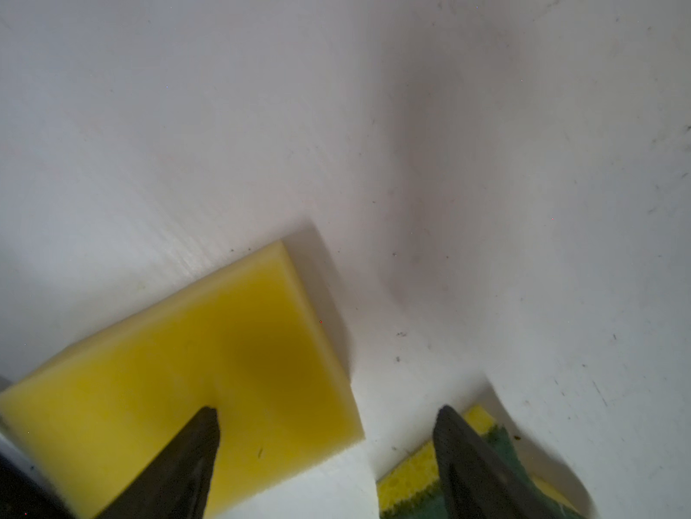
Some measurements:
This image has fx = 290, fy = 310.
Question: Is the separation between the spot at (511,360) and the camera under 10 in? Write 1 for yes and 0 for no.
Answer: 1

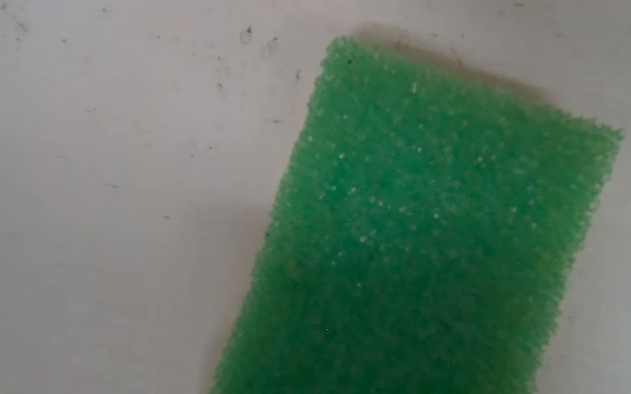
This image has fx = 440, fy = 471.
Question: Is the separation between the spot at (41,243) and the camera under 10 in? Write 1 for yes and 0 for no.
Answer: 1

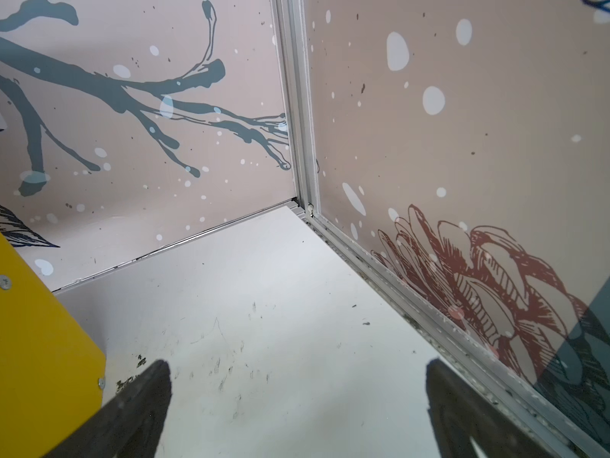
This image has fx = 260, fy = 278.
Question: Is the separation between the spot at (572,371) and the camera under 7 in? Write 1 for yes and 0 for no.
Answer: 0

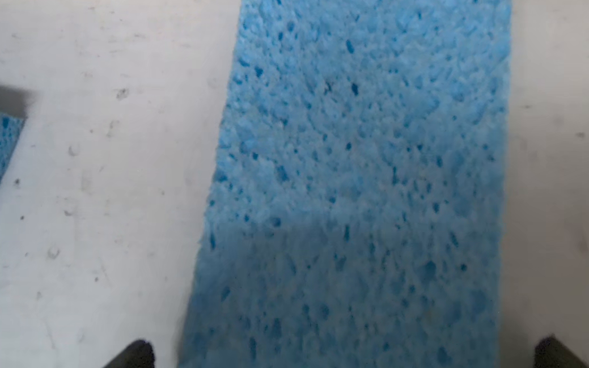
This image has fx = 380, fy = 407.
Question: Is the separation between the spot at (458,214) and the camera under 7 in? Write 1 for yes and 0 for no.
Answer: 1

